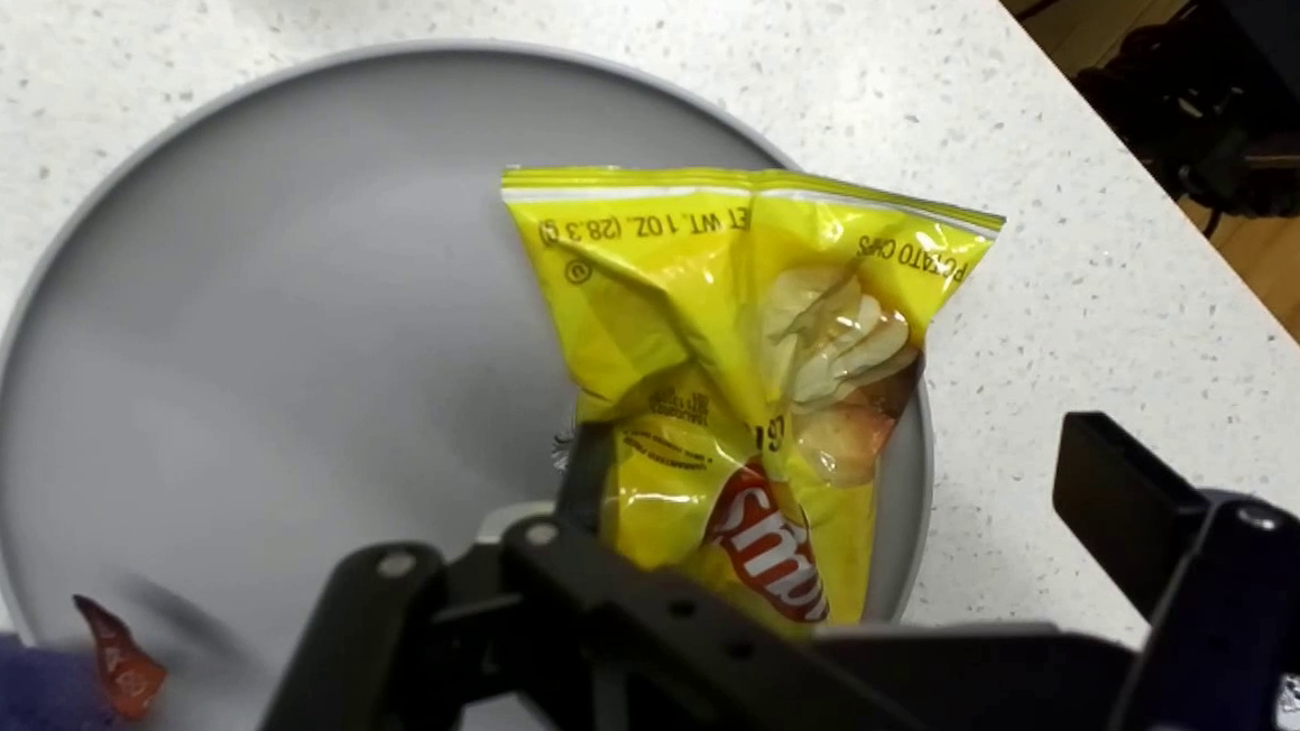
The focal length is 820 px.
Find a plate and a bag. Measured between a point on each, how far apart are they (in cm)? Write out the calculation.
Plate: at (294, 298), depth ≈ 22.6 cm
Bag: at (745, 332), depth ≈ 20.3 cm
Gap across the image ≈ 12.3 cm
Depth gap = 22.6 − 20.3 = 2.3 cm
Total distance = √(gap across the image² + depth gap²) = √(12.3² + 2.3²) = 12.5 cm
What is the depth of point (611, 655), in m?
0.095
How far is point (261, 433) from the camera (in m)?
0.235
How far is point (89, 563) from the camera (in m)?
0.234
